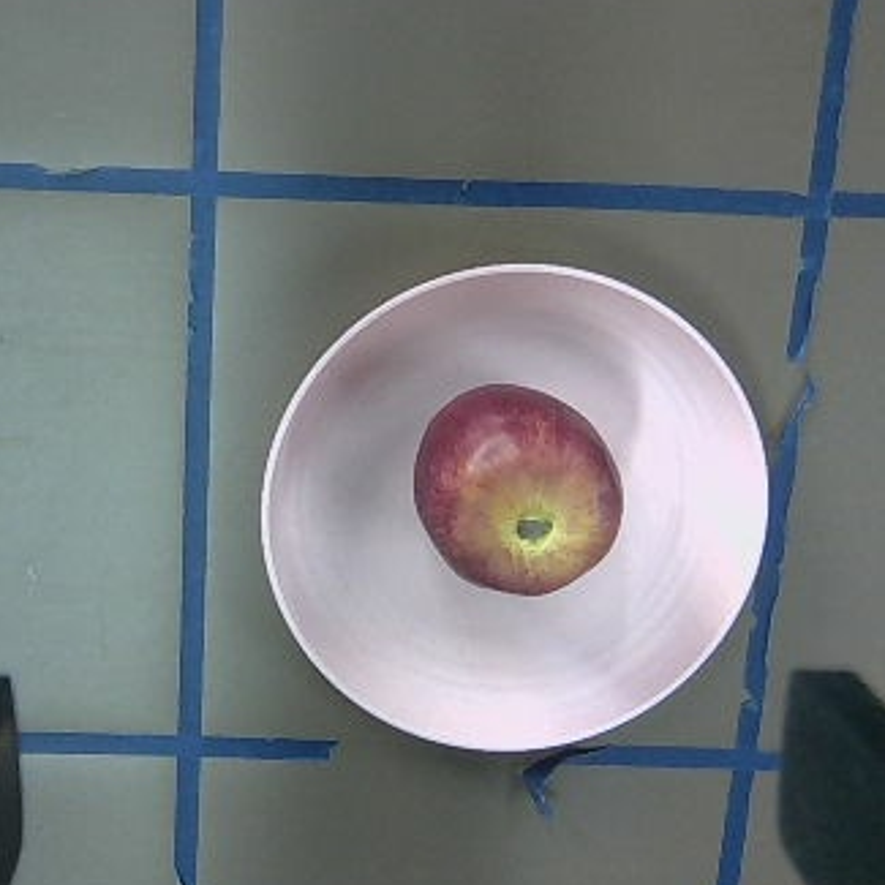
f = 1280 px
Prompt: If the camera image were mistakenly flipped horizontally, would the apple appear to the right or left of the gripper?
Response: left

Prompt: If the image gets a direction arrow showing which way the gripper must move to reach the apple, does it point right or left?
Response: right

